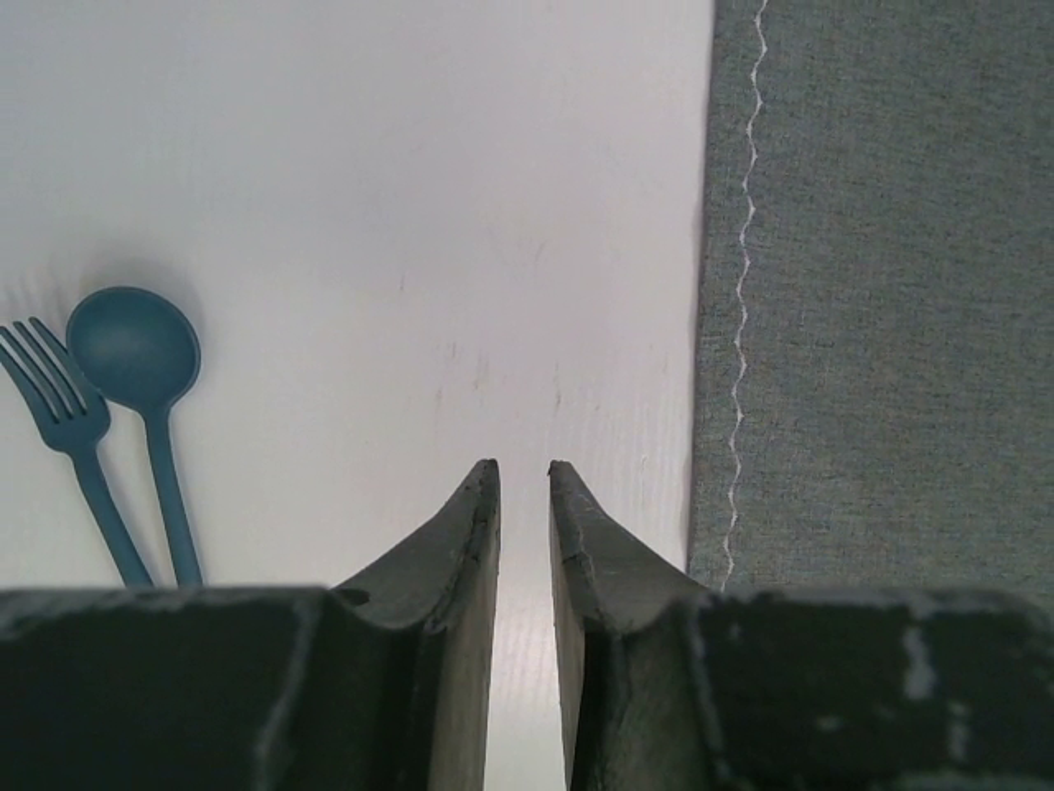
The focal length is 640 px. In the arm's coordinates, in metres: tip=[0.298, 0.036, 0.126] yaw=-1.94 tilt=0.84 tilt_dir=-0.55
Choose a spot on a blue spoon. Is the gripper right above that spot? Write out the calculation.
Blue spoon: pixel (129, 338)
Spot straight below the gripper: (471, 429)
Offset right in the image ≈ -0.120 m
Offset up in the image ≈ 0.036 m
Image right, in the arm's axes = (cos(yaw), sin(yaw)) = (cos(-1.94), sin(-1.94)) = (-0.361, -0.933)
Image up, in the arm's axes = (-sin(yaw), cos(yaw)) = (0.933, -0.361)
Move = offset right × image right + offset up × image up = -0.120 × (-0.361, -0.933) + 0.036 × (0.933, -0.361) = (0.077, 0.099) m
New position = tip + move = (0.298, 0.036) + (0.077, 0.099) = (0.375, 0.135) m
Length of the move = √(0.077² + 0.099²) = 0.125 m
Lined up (within 0.02 m)? 0.125 ≥ 0.02, so no
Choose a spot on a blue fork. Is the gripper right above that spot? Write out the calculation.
Blue fork: pixel (71, 412)
Spot straight below the gripper: (471, 429)
Offset right in the image ≈ -0.144 m
Offset up in the image ≈ 0.010 m
Image right, in the arm's axes = (cos(yaw), sin(yaw)) = (cos(-1.94), sin(-1.94)) = (-0.361, -0.933)
Image up, in the arm's axes = (-sin(yaw), cos(yaw)) = (0.933, -0.361)
Move = offset right × image right + offset up × image up = -0.144 × (-0.361, -0.933) + 0.010 × (0.933, -0.361) = (0.061, 0.131) m
New position = tip + move = (0.298, 0.036) + (0.061, 0.131) = (0.359, 0.167) m
Length of the move = √(0.061² + 0.131²) = 0.145 m
Lined up (within 0.02 m)? 0.145 ≥ 0.02, so no
